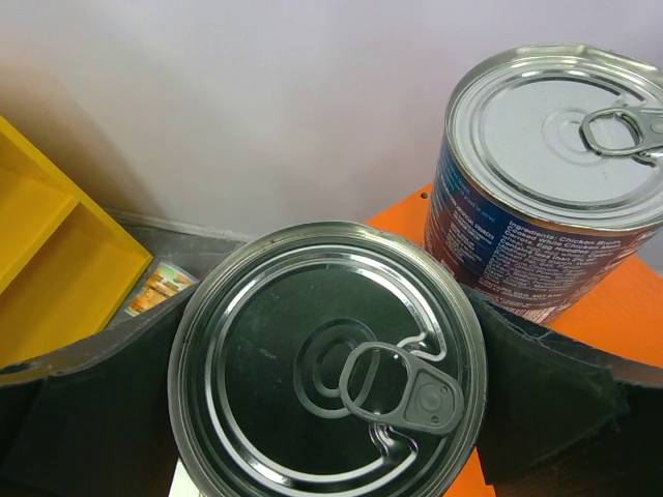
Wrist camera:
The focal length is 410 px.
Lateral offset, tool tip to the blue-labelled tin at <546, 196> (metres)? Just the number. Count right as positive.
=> 0.070
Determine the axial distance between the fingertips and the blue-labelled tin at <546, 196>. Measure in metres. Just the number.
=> 0.013
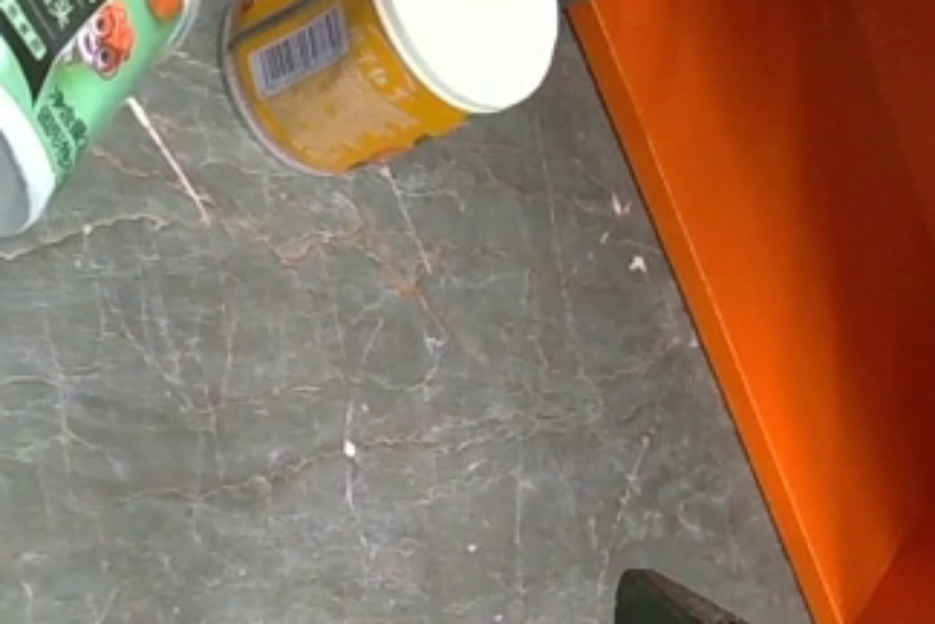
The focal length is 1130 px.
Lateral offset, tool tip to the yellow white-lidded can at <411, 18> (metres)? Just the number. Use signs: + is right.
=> 0.031
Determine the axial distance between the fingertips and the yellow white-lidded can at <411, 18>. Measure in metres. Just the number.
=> 0.181
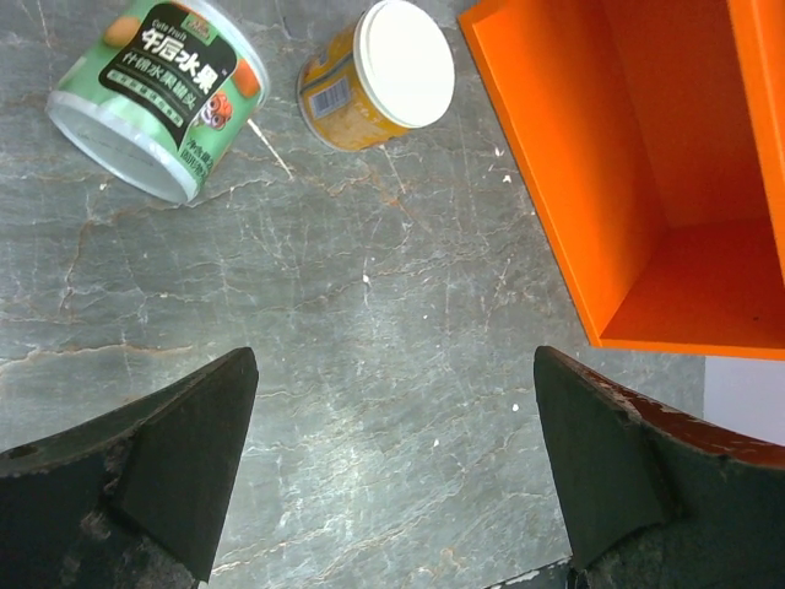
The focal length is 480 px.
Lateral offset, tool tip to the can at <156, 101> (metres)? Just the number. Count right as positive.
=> -0.091
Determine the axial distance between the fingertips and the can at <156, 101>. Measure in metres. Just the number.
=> 0.095
